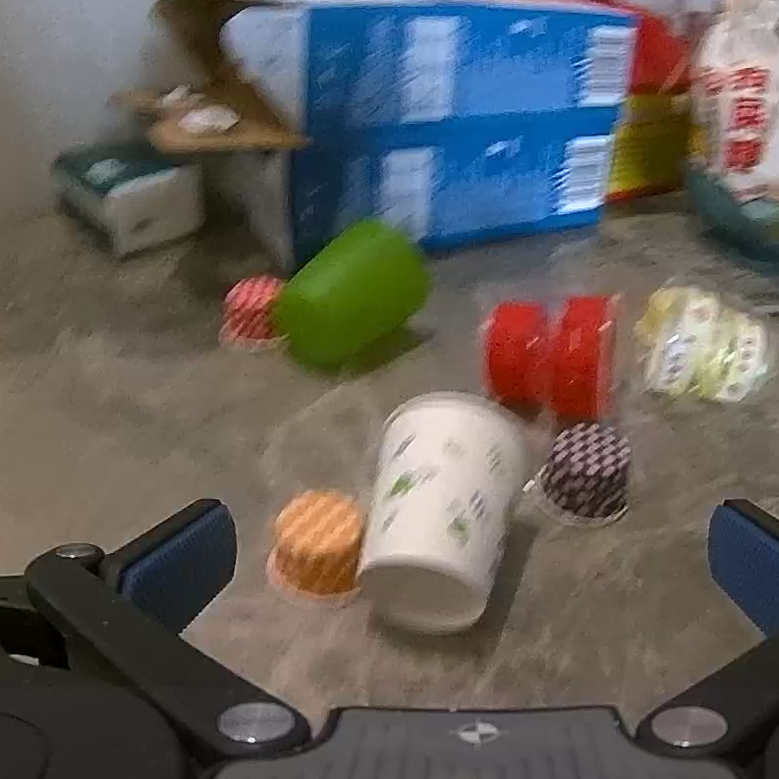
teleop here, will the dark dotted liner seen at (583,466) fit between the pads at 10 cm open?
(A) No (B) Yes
B

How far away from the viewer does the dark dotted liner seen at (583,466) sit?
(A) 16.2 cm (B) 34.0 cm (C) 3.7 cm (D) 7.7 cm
B

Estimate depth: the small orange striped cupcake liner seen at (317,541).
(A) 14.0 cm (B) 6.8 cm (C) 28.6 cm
C

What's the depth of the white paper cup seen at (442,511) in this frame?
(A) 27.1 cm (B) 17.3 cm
A

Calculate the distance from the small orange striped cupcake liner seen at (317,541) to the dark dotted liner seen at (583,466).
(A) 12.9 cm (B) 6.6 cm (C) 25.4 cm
A

